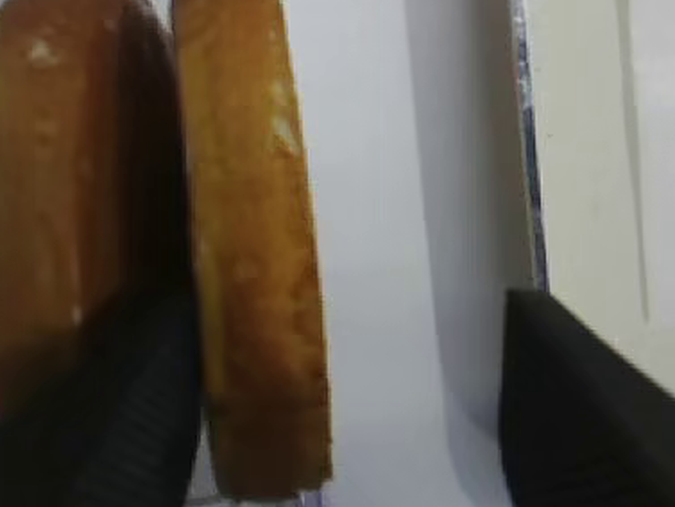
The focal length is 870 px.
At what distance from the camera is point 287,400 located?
0.124 m

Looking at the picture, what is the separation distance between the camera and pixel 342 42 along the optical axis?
213mm

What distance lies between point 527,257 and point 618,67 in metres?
0.053

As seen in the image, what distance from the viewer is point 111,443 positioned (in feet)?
0.275

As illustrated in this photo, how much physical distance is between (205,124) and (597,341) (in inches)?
2.27

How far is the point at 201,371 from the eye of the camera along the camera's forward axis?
0.405 feet

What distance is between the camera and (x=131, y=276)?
0.431 ft

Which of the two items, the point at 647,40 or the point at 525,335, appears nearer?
the point at 525,335

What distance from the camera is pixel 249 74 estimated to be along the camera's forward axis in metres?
0.120

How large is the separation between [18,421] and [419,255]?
15.0 cm

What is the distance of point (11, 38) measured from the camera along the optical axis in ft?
0.409

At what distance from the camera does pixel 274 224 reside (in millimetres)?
119

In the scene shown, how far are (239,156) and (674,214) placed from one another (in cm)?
14.4

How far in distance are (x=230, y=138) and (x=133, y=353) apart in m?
0.034

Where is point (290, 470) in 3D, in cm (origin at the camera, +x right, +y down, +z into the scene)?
(-0.7, 3.1, 13.3)

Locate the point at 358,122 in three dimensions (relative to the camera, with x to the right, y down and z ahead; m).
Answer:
(0.005, -0.033, 0.217)

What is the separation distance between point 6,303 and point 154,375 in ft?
0.096

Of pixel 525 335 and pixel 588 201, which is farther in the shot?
pixel 588 201

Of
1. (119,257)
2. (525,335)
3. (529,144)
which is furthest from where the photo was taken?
(529,144)

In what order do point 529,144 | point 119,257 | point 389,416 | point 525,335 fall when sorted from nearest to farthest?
1. point 525,335
2. point 119,257
3. point 529,144
4. point 389,416

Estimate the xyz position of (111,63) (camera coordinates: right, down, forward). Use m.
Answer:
(-0.034, -0.029, 0.131)

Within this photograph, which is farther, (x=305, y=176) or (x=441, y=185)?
(x=441, y=185)

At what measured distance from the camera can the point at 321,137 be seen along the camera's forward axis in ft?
0.714
